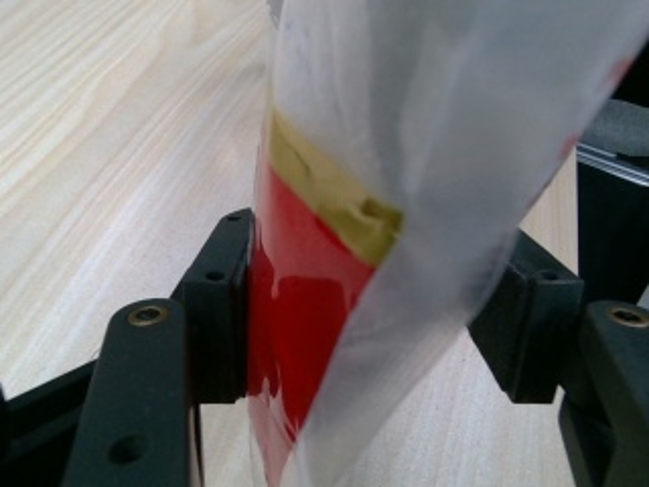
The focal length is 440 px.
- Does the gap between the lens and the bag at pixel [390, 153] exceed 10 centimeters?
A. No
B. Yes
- A
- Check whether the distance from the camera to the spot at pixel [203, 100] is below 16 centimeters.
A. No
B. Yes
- A
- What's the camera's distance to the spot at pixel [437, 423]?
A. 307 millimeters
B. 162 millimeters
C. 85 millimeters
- B
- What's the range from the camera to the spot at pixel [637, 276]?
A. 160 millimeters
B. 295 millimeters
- B
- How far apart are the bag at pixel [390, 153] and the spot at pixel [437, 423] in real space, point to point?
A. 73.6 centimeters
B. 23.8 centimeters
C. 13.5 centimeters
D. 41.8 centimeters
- C
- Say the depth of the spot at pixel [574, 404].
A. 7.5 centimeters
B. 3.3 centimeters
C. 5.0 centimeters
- A
